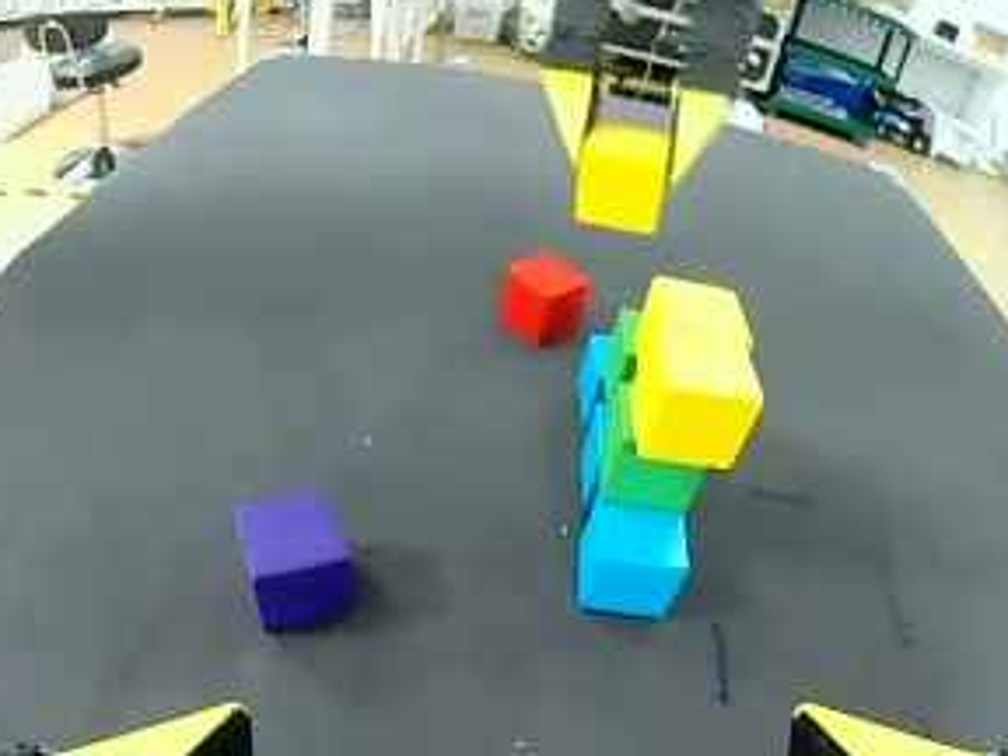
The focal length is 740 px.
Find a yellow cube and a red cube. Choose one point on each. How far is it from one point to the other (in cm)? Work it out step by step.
Yellow cube: at (701, 397), depth: about 20.5 cm
Red cube: at (544, 292), depth: about 34.1 cm
Offset across the image: about 7.6 cm
Depth offset = 34.1 - 20.5 = 13.6 cm
Total distance = sqrt(offset across the image^2 + depth offset^2) = sqrt(7.6^2 + 13.6^2) = 15.6 cm
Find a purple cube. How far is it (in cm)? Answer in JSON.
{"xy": [295, 544], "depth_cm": 21.1}
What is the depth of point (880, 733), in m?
0.090
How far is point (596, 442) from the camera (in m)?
0.278
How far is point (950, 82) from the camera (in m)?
3.646
